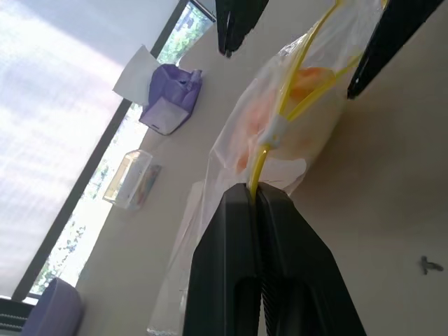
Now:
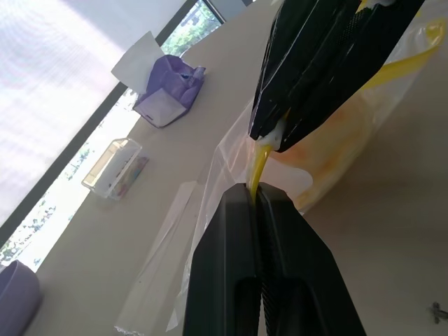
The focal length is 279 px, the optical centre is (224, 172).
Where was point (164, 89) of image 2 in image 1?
[165, 98]
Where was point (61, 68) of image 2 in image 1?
[68, 93]
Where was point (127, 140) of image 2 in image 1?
[138, 151]
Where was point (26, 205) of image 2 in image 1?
[57, 227]
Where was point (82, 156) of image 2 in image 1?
[102, 174]
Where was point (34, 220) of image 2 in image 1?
[68, 241]
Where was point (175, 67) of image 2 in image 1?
[172, 75]
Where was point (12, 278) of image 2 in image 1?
[54, 294]
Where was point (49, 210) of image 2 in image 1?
[80, 230]
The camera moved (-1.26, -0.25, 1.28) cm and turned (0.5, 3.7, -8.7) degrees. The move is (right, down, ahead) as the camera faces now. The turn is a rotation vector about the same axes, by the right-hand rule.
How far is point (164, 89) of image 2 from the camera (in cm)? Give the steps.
In image 1: (165, 98)
Lens distortion: small
Without the rotation = (165, 98) rotated by (-0.5, -3.7, 8.7) degrees = (158, 90)
Shift in x = 158 − 164 = -6 px, too small to triangulate
Depth ≈ 45.0 cm
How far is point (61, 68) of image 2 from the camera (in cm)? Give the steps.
In image 1: (68, 93)
Lens distortion: small
Without the rotation = (68, 93) rotated by (-0.5, -3.7, 8.7) degrees = (58, 68)
Shift in x = 58 − 61 = -3 px, too small to triangulate
Depth ≈ 75.5 cm
